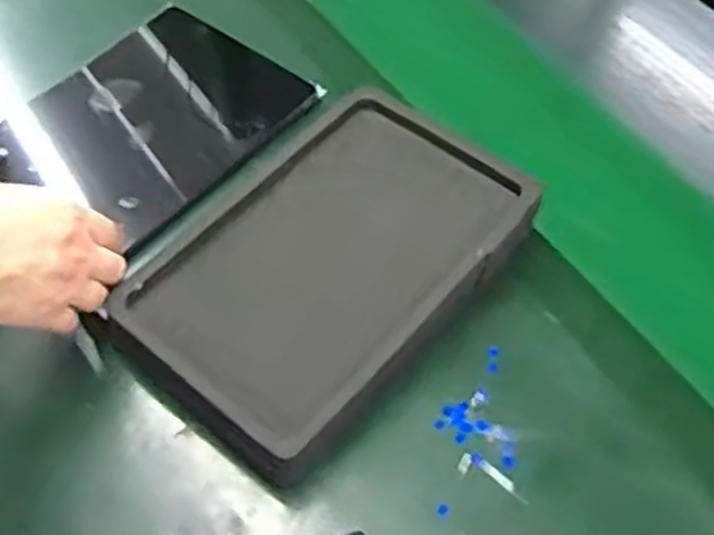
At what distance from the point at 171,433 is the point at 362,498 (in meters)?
0.120

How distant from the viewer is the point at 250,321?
506mm

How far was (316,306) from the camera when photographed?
50.9cm

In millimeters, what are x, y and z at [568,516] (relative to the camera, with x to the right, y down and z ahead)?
(115, 137, 476)

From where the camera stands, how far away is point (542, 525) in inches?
18.71

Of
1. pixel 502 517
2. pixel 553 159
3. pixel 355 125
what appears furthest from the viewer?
pixel 553 159

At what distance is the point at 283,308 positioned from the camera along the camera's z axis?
1.674ft

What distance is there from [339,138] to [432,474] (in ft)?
0.769

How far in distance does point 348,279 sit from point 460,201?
92mm

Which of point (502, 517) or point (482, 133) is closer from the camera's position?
point (502, 517)

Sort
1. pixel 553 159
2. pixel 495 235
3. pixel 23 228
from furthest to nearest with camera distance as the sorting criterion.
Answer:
pixel 553 159 → pixel 495 235 → pixel 23 228

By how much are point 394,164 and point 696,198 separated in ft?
0.769

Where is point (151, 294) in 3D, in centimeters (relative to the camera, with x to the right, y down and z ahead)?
(-12.4, 1.7, 51.1)

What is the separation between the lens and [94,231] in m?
0.495

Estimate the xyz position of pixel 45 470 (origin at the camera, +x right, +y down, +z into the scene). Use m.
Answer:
(-0.184, 0.120, 0.497)

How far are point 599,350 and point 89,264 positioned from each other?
0.314 meters

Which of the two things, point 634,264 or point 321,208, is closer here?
point 321,208

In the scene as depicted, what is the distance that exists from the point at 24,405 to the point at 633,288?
0.432 metres

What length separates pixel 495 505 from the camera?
0.484m

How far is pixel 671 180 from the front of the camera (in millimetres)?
652

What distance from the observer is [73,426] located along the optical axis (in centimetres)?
51.3

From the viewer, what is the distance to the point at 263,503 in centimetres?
48.4

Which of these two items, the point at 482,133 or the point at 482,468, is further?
the point at 482,133
